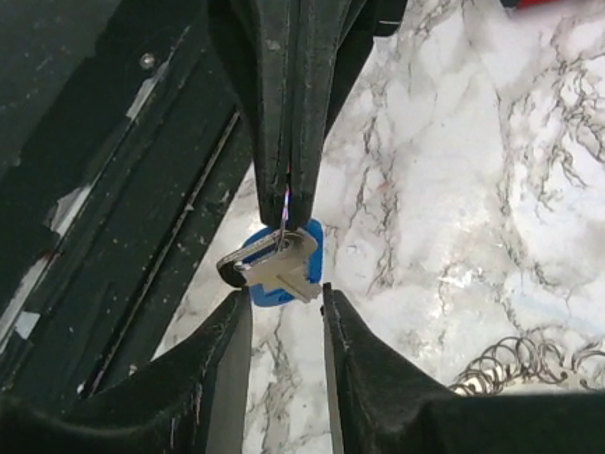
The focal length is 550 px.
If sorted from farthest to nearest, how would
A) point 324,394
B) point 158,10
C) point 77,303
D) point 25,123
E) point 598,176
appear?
point 158,10, point 25,123, point 598,176, point 77,303, point 324,394

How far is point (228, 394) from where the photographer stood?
4.18 inches

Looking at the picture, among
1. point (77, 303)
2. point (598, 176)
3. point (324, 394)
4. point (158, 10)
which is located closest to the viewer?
point (324, 394)

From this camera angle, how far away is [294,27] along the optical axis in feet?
0.387

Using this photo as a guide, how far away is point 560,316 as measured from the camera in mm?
334

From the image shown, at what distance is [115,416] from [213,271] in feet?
0.920

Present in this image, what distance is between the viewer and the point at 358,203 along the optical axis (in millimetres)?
367

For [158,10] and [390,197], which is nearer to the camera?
[390,197]

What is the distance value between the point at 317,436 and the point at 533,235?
187 millimetres

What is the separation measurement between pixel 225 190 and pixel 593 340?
0.825 ft

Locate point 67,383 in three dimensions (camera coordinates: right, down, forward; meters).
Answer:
(-0.140, 0.094, 0.327)

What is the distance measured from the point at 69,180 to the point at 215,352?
314 millimetres

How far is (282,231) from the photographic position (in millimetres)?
130

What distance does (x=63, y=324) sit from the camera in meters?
0.340

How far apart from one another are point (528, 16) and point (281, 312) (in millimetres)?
303

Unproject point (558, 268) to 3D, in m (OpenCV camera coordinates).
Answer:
(0.163, 0.027, 0.346)

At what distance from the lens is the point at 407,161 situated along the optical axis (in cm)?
37.9

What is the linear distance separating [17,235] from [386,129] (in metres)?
0.259

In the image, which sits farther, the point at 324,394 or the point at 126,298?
the point at 126,298

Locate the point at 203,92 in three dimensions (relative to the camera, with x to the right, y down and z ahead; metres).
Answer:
(-0.073, -0.099, 0.405)

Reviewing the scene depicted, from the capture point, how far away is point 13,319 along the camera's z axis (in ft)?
1.114

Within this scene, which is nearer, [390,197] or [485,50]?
[390,197]

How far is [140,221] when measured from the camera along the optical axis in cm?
36.7
